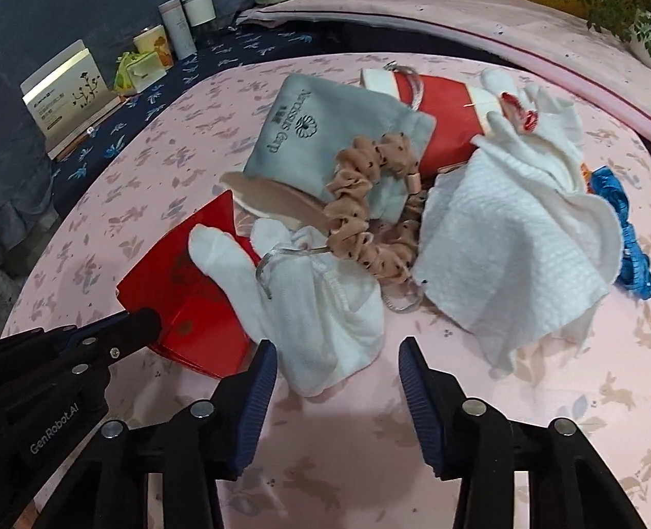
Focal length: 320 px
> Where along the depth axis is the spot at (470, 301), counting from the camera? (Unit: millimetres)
138 mm
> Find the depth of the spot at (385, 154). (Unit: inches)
5.7 in
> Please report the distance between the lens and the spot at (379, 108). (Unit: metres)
0.162 m
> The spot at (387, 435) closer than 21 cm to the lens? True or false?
true
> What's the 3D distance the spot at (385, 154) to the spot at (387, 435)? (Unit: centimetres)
13.2 cm
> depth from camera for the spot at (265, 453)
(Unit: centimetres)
13.1 cm
